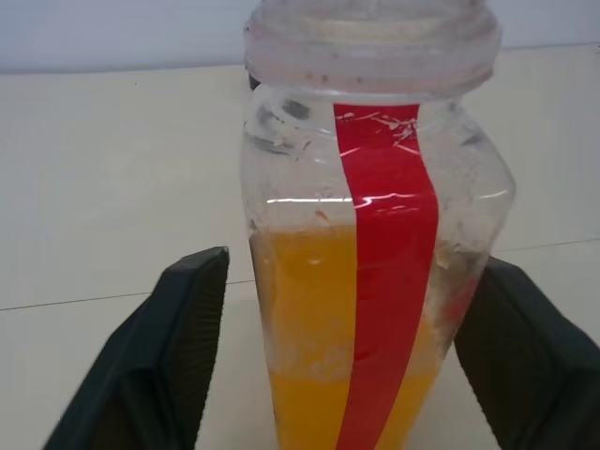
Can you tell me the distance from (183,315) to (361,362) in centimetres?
3.3

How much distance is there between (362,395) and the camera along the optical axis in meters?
0.073

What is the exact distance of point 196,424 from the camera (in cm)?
7.3

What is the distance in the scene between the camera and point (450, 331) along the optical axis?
7.5cm

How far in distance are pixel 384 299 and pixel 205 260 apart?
0.042m

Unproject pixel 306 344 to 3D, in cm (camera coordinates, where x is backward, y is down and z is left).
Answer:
(-6.7, 2.2, 0.0)

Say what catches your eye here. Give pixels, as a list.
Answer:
- drink (308,328)

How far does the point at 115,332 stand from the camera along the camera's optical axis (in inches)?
2.50

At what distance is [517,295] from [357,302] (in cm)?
3.2

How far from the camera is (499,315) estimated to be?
71mm

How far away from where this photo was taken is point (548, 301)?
6.9cm

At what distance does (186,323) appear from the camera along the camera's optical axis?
6.7cm

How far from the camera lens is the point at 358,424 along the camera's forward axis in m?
0.079

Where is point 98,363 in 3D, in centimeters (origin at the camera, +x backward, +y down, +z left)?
(-6.1, 2.4, 3.4)
